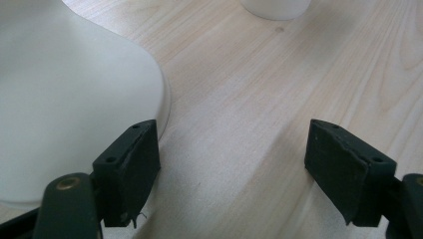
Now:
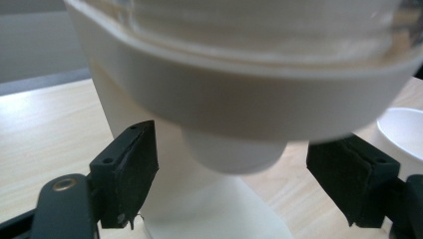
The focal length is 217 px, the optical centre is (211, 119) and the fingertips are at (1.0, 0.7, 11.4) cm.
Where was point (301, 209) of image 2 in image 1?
[177, 34]
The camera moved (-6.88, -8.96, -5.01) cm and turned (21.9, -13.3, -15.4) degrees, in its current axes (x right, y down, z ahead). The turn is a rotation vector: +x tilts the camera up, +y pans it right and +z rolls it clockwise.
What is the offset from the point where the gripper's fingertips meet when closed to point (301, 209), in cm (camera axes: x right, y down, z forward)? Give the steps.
In image 1: (177, 34)
Lens distortion: small
Corrected for the turn = (177, 34) rotated by (-21.9, 13.3, 15.4) degrees = (240, 121)
Shift in y = 121 - 209 = -88 px
Pixels from centre = 121 - 119 = 2 px
Depth = (focal length * move down - pixels from centre * move ahead) / shift = (217 * (-8.96) - 2 * (-5.01)) / (-88) = (-1944.32 - (-10.02)) / (-88) = -1934.3 / (-88) = 22.0 cm
Right of the camera ~ 9.2 cm
Down from the camera ~ 9.2 cm
From the fingertips = (right, down, depth) - fingertips = (9.2, 9.2, 22.0) - (1.0, 0.7, 11.4) = (8.2, 8.5, 10.6) cm
Would closing now pinch that exact spot? no
